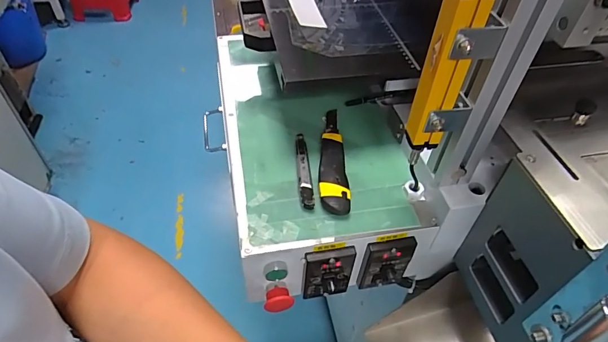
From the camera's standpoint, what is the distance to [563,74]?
1.911 ft

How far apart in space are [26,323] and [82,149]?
1953 mm

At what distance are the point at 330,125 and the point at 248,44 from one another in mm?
169

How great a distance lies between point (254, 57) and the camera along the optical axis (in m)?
0.709

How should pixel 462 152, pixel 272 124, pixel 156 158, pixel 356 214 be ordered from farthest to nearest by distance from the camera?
pixel 156 158, pixel 272 124, pixel 356 214, pixel 462 152

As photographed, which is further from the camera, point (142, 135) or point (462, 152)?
point (142, 135)

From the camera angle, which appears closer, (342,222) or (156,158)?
(342,222)

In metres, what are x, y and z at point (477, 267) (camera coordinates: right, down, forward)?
(0.233, 0.130, 0.534)

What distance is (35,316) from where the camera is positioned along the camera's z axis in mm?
262

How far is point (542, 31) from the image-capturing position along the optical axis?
347 millimetres

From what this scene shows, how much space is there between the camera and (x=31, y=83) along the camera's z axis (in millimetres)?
2172

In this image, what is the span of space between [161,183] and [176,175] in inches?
3.09

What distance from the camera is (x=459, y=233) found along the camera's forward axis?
1.733 ft

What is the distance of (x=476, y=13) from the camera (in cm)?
32.5

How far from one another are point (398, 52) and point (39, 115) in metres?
2.147

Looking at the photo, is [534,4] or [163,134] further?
[163,134]

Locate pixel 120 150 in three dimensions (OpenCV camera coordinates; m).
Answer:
(-0.895, -0.100, 1.944)

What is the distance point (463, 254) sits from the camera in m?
0.540

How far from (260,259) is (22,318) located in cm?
25.0

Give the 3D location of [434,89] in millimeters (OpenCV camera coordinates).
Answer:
(126, -79, 386)

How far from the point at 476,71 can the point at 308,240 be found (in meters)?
0.257

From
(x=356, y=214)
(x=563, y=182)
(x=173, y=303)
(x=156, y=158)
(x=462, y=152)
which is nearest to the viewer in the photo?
(x=173, y=303)

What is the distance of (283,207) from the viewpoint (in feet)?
1.647
